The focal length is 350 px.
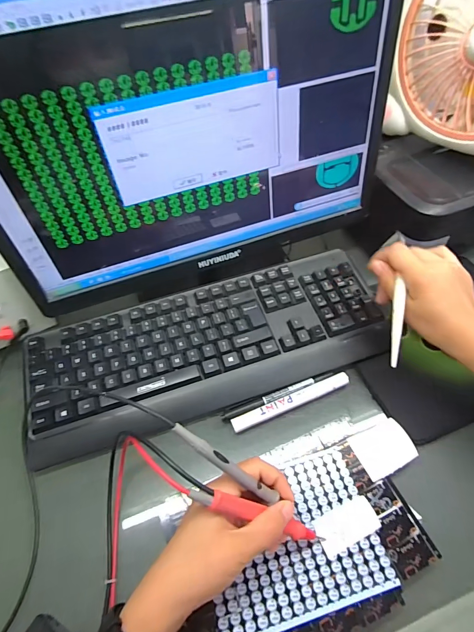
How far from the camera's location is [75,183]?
1.119 feet

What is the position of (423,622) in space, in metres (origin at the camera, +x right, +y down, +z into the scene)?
(0.155, 0.255, 0.293)

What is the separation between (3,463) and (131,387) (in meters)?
0.165

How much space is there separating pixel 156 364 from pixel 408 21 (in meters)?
0.494

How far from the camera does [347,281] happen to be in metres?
0.469

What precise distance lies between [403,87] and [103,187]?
0.395 m

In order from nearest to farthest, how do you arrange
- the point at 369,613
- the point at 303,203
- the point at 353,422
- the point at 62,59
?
the point at 369,613 → the point at 353,422 → the point at 303,203 → the point at 62,59

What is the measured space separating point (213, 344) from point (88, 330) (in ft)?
0.506

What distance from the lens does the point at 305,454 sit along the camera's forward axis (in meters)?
0.359

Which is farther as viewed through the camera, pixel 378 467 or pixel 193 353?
pixel 193 353

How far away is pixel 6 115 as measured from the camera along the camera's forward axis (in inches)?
11.45

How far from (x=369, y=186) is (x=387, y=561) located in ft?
1.362

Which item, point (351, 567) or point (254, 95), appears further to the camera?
point (254, 95)

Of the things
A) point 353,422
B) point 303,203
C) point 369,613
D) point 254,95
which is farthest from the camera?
point 303,203

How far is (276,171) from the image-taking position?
40.2cm

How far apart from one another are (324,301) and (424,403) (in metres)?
0.162

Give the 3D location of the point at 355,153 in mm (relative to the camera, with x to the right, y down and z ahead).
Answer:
(142, -195, 423)

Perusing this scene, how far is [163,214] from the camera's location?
0.390 meters

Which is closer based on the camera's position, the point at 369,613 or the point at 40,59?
the point at 369,613

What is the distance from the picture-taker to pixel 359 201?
0.469 metres

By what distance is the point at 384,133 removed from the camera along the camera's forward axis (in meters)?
0.507

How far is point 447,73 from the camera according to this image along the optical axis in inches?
15.99

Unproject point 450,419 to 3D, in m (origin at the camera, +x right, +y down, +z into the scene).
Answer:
(0.229, 0.111, 0.378)
